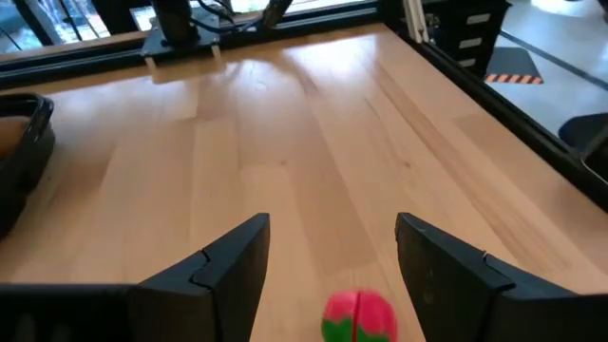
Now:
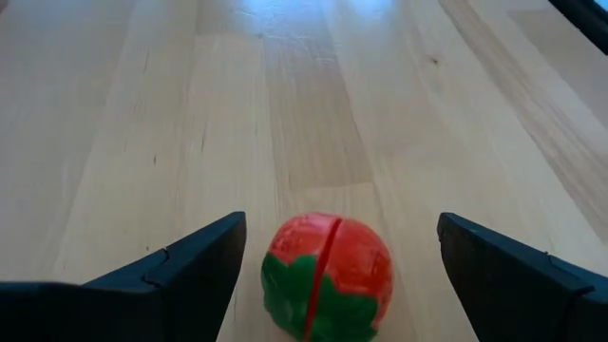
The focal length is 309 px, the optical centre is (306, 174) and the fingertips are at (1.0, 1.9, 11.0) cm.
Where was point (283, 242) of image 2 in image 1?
[330, 311]
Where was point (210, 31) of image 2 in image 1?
[248, 164]
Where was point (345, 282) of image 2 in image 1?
[369, 329]
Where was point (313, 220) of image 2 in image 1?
[345, 294]
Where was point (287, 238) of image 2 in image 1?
[332, 308]
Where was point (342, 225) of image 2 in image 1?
[363, 294]
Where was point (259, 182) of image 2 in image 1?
[304, 272]
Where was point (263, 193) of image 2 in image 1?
[307, 279]
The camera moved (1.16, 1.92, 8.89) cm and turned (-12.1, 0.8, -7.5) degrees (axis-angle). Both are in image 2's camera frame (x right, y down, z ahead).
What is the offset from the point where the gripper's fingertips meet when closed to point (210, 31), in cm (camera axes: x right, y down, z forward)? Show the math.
In image 1: (248, 164)
Lens distortion: small
Corrected for the turn = (248, 164) rotated by (12.1, -0.8, 7.5) degrees = (248, 89)
Disparity in y = 89 - 31 = 58 px
Pixels from centre = 89 - 174 = -85 px
Depth = (focal length * move down - pixels from centre * move ahead) / disparity = (309 * 1.92 - (-85) * 8.89) / 58 = (593.28 - (-755.65)) / 58 = 1348.93 / 58 = 23.3 cm
Right of the camera ≈ -7.4 cm
Down from the camera ≈ -10.8 cm
Offset = (right, down, depth) - fingertips = (-7.4, -10.8, 23.3) - (1.0, 1.9, 11.0) = (-8.4, -12.7, 12.3) cm
Between the fingers? no
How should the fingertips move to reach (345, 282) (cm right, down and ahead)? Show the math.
In image 1: (369, 329)
Lens distortion: small, but there's too little parallax to triangulate reliably
Estimated depth ≈ 9.0 cm
Right of the camera = (x - centre x) * depth / focal length = (345 - 306) * 9.0 / 309 = 1.1 cm
Down from the camera = (y - centre y) * depth / focal length = (282 - 174) * 9.0 / 309 = 3.1 cm
Offset = (right, down, depth) - fingertips = (1.1, 3.1, 9.0) - (1.0, 1.9, 11.0) = (0.1, 1.2, -2.0) cm
Between the fingers? yes
